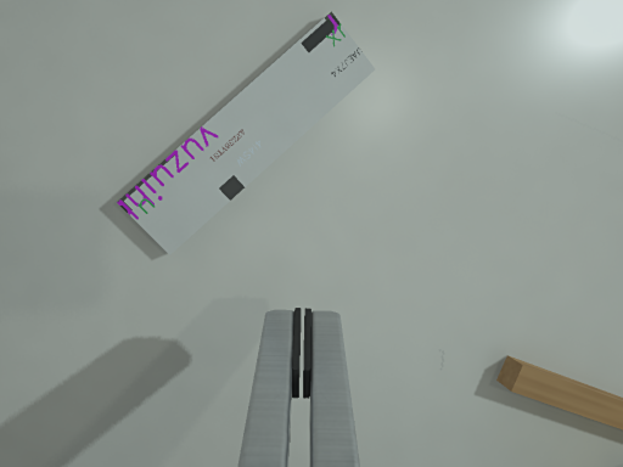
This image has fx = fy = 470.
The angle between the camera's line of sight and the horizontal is 75 deg.
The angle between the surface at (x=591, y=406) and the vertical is 90 deg.
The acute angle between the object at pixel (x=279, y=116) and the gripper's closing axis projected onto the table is 43 deg.
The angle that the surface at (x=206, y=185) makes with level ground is 0 deg.
